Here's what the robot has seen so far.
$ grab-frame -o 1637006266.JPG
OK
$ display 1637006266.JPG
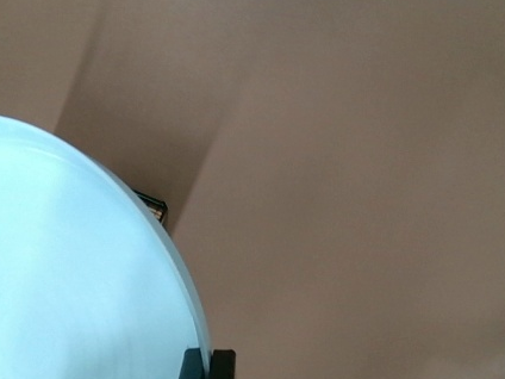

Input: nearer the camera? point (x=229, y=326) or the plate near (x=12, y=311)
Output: the plate near (x=12, y=311)
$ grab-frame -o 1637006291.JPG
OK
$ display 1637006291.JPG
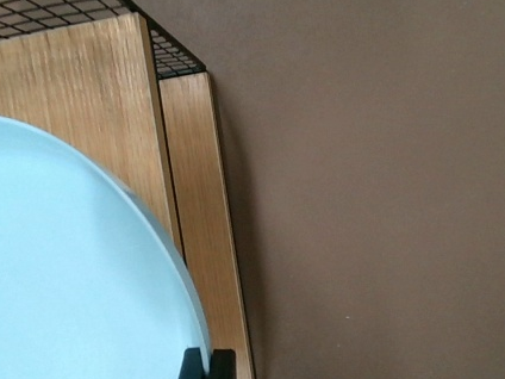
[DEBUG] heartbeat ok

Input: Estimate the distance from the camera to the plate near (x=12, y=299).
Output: 0.173 m
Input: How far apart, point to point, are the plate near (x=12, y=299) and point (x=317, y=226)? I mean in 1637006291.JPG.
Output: 0.244 m
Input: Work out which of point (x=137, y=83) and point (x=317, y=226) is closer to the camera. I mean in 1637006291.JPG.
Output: point (x=137, y=83)
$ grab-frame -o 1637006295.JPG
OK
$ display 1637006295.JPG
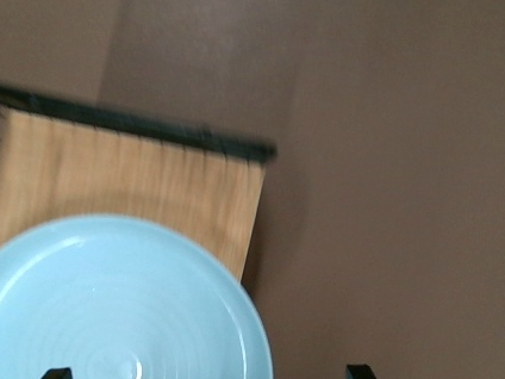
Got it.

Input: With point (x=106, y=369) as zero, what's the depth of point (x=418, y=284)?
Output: 0.174 m
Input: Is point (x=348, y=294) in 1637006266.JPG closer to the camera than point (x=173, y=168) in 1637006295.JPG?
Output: nope
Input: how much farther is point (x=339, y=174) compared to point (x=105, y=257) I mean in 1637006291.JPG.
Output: 0.207 m
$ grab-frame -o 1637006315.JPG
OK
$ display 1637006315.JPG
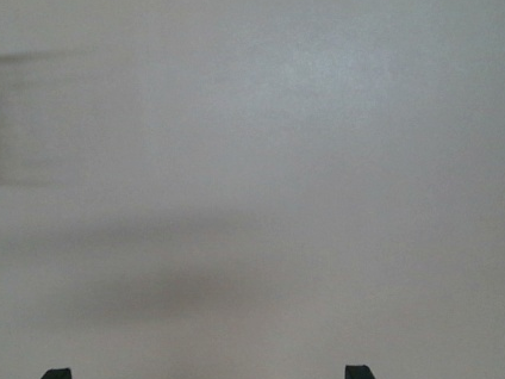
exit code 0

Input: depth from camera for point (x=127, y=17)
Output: 0.603 m
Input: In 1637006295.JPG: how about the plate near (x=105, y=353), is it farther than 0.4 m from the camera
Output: nope
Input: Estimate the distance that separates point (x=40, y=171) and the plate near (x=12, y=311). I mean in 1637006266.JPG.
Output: 0.062 m
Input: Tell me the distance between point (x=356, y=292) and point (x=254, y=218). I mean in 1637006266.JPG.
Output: 0.172 m
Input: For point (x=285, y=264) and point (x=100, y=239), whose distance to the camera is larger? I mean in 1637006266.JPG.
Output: point (x=285, y=264)
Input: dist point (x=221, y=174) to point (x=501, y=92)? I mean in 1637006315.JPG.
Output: 0.385 m
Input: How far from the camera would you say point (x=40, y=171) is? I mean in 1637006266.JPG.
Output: 0.163 m
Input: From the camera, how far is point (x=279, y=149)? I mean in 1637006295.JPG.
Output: 0.424 m
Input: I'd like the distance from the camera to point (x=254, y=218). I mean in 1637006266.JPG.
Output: 0.577 m
